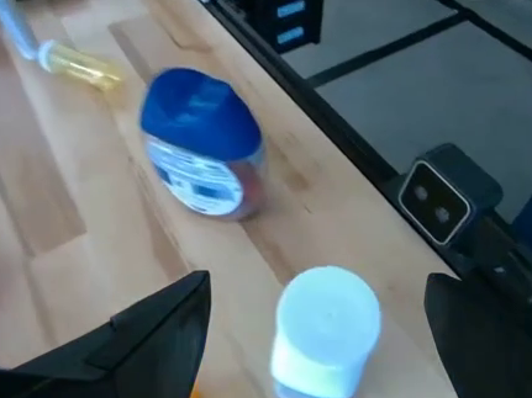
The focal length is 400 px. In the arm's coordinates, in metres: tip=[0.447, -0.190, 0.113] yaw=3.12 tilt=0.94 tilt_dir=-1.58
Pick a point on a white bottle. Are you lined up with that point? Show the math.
White bottle: at (327, 309)
Going straight down, the gripper lands at: (320, 340)
Gap right in the picture ≈ 0.003 m
Gap up in the picture ≈ 0.012 m
Picture right, in the arm's axes = (cos(yaw), sin(yaw)) = (cos(3.12), sin(3.12)) = (-1.000, 0.022)
Picture up, in the arm's axes = (-sin(yaw), cos(yaw)) = (-0.022, -1.000)
Move = gap right × picture right + gap up × picture up = 0.003 × (-1.000, 0.022) + 0.012 × (-0.022, -1.000) = (-0.003, -0.012) m
Goal = tip + move = (0.447, -0.190) + (-0.003, -0.012) = (0.444, -0.202) m
Length of the move = √((-0.003)² + (-0.012)²) = 0.012 m
Lined up (within 0.02 m)? 0.012 < 0.02, so yes
